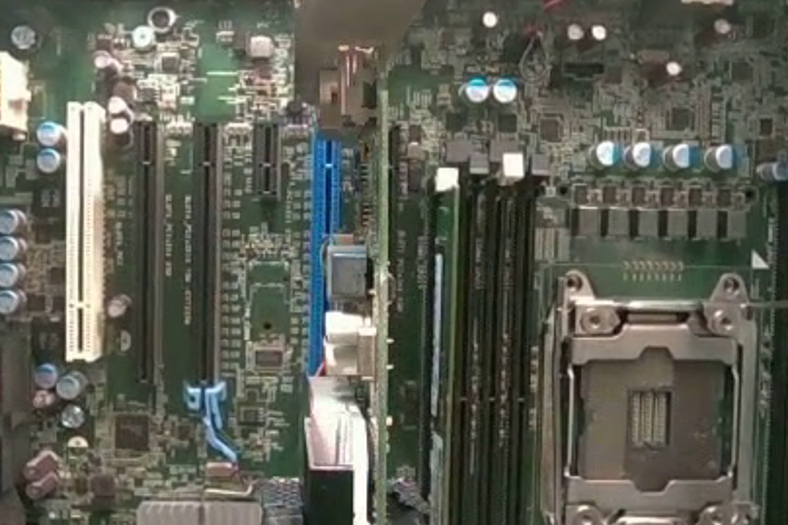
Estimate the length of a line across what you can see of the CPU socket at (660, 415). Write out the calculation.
True size ~ 7.6 cm
Opposite edges: (542, 413), (753, 418)
Size in pixels = sqrt((753 - 542)**2 + (418 - 413)**2) = 211 px
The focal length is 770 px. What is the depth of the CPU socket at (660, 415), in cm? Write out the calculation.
Depth = focal length * true size / size in pixels = 770 * 7.6 / 211 = 27.7 cm
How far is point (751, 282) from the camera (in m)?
0.270
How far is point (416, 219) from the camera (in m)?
0.268
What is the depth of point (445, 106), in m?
0.267
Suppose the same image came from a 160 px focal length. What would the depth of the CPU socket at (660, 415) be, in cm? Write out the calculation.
Depth = focal length * true size / size in pixels = 160 * 7.6 / 211 = 5.8 cm
